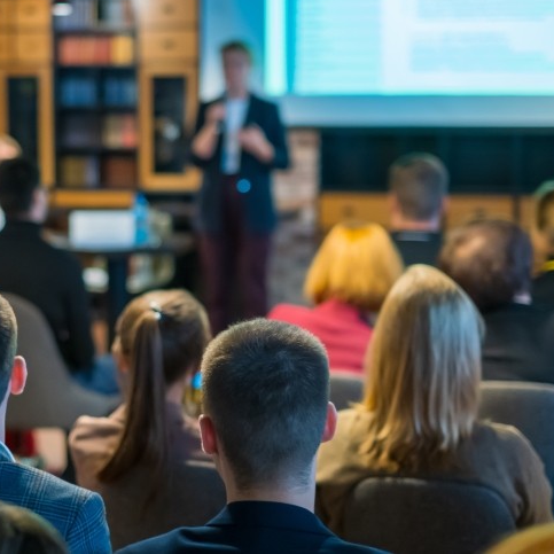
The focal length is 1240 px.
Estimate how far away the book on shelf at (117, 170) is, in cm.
928.9
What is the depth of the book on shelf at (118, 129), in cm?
924.2
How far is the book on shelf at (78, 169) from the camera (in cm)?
927.3
